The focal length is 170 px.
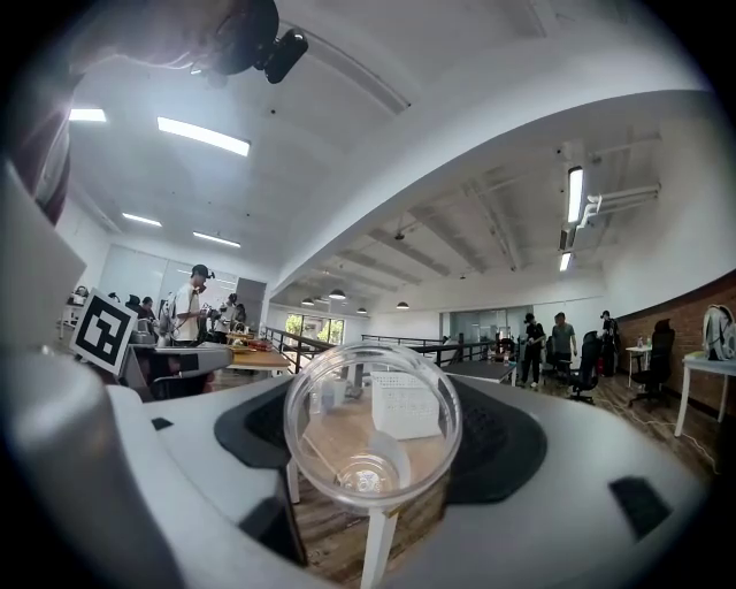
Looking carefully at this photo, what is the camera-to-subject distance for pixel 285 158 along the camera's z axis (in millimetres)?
2230

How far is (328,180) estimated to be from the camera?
2.729 meters

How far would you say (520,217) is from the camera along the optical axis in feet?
8.960

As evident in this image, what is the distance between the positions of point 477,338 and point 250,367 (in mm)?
6465

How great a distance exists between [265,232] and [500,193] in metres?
5.714

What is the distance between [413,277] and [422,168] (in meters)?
6.331

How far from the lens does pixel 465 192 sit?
2364mm

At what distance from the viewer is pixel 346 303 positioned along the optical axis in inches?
318.27

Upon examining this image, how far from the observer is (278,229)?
4.319m

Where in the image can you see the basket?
[406,406]

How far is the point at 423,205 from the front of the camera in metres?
3.129

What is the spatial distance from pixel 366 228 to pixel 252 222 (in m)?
4.112

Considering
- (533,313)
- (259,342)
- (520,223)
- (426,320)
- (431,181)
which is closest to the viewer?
(431,181)

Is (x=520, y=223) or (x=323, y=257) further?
(x=520, y=223)

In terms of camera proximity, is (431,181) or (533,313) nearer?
(431,181)

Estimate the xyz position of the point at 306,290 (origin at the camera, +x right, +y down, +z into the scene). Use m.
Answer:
(-3.015, -0.137, 7.545)

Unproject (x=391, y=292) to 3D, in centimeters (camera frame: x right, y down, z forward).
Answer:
(83.3, -3.6, 817.2)

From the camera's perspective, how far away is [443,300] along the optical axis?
21.192 feet
